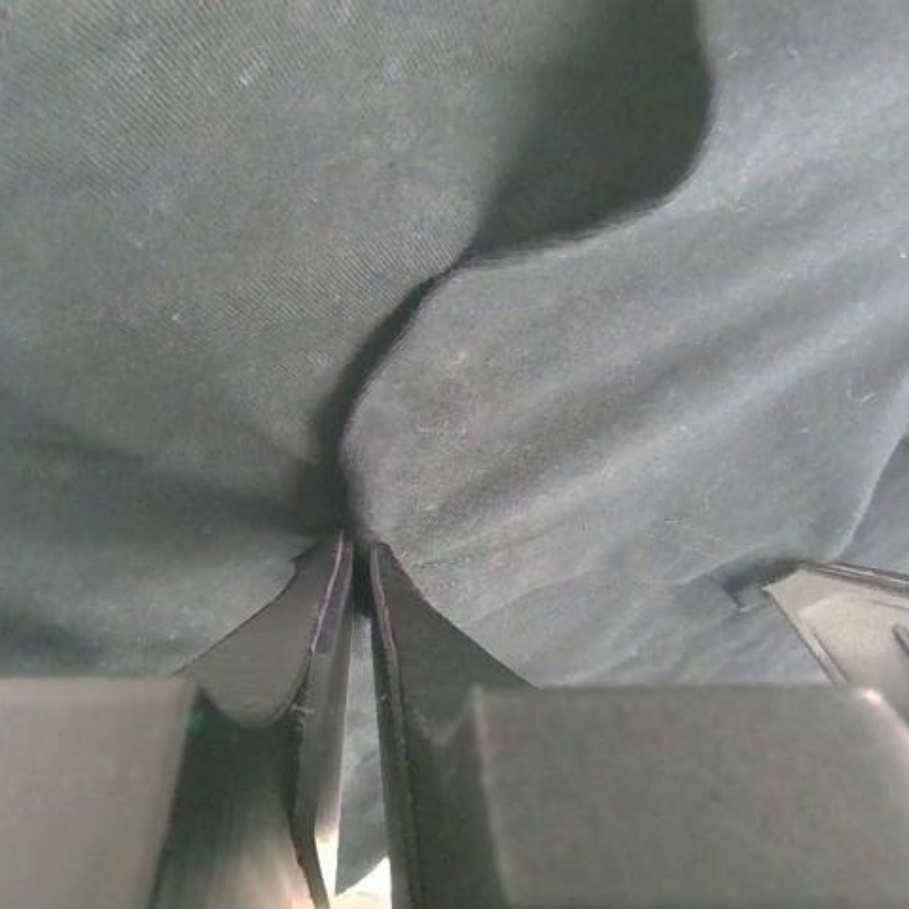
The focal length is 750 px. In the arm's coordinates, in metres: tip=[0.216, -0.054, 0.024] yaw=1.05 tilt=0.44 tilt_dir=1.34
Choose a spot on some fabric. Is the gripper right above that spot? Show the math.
Fabric: at (563, 298)
Where the gripper would land: (355, 551)
Error right in the image ≈ 0.043 m
Error up in the image ≈ 0.045 m
Image right, in the arm's axes = (cos(yaw), sin(yaw)) = (cos(1.05), sin(1.05)) = (0.498, 0.867)
Image up, in the arm's axes = (-sin(yaw), cos(yaw)) = (-0.867, 0.498)
Move = error right * image right + error up * image up = 0.043 * (0.498, 0.867) + 0.045 * (-0.867, 0.498) = (-0.018, 0.060) m
Target = tip + move = (0.216, -0.054) + (-0.018, 0.060) = (0.198, 0.006) m
Length of the move = sqrt((-0.018)^2 + 0.060^2) = 0.063 m
Lined up (within 0.02 m)? 0.063 >= 0.02, so no
